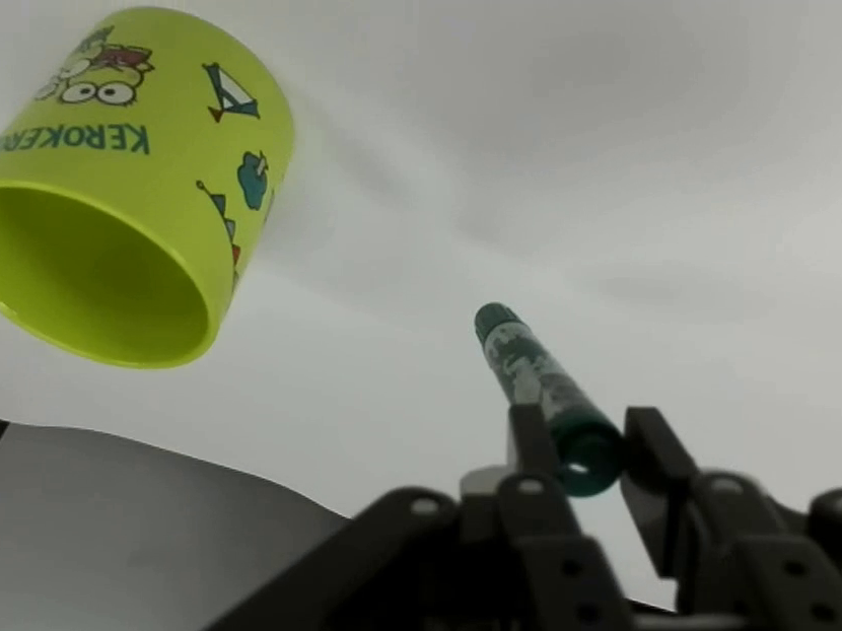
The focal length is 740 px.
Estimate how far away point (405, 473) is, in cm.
51.4
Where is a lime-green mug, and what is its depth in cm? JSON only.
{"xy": [127, 194], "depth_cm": 21.1}
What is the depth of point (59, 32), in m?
0.27
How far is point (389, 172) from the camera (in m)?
0.30
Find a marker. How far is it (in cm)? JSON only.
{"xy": [534, 370], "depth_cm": 20.0}
